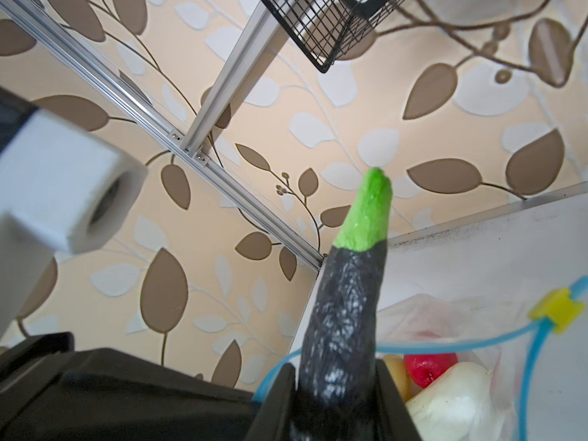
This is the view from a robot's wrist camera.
How far in front of the tool tip does the apple near (425, 366) sit along the tool axis, ignoring sideways offset, in centimetres? Tell me briefly.
14.6 cm ahead.
Relative to the gripper, how far over to the left or right is the apple near (425, 366), in centimetres? Reply in plain English.
11.3 cm to the right to line up with the apple near (425, 366).
